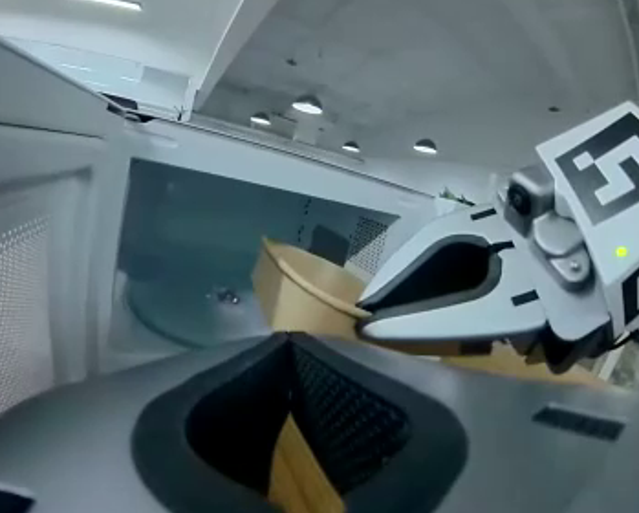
**Question:** Of the spot at column 271, row 134 and the spot at column 149, row 8, which lies nearer to the camera?
**Answer:** the spot at column 149, row 8

**Question:** How far are the spot at column 438, row 268 and the spot at column 334, row 44 from each other?
**Answer:** about 469 centimeters

**Question:** How much farther away does the spot at column 198, row 63 sit than the spot at column 504, row 32?
**Answer:** about 156 centimeters

**Question:** quick check: the spot at column 334, row 44 or the spot at column 438, row 268 closer to cam?
**Answer:** the spot at column 438, row 268

**Question:** In three-dimensional space, how far apart are the spot at column 271, row 134 and the spot at column 198, row 63?
**Answer:** about 311 centimeters

